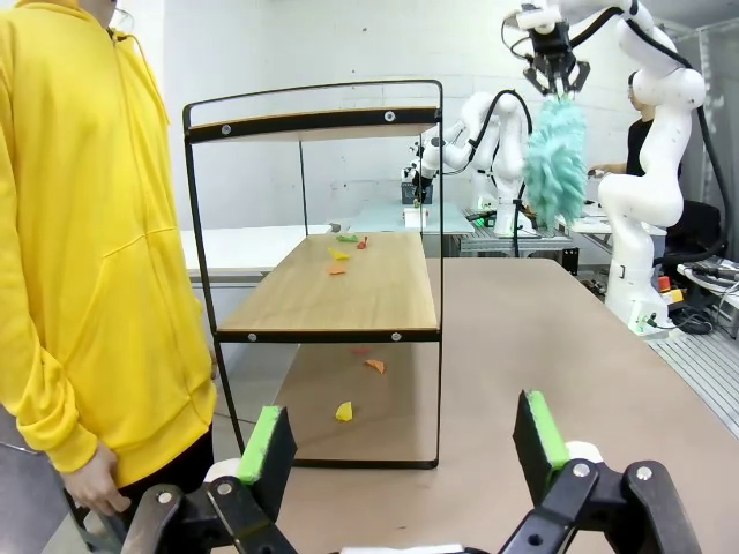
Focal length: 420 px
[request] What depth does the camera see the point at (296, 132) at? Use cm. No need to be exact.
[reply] About 30 cm from the camera.
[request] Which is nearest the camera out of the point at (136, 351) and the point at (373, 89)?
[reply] The point at (136, 351) is closest.
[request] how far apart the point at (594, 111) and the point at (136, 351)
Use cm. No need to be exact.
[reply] About 399 cm.
